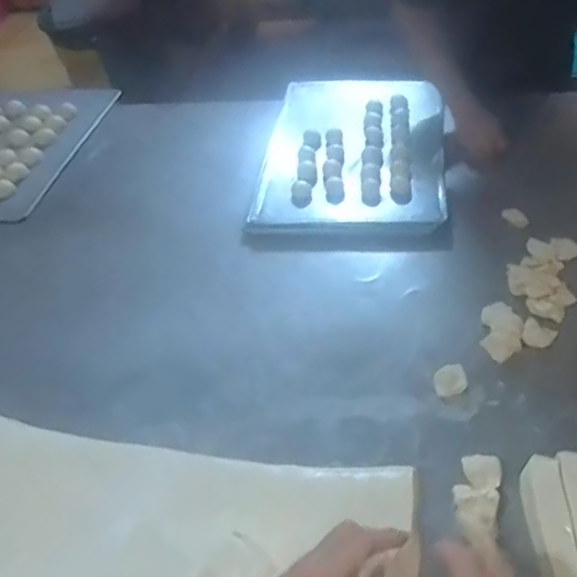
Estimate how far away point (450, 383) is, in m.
0.76
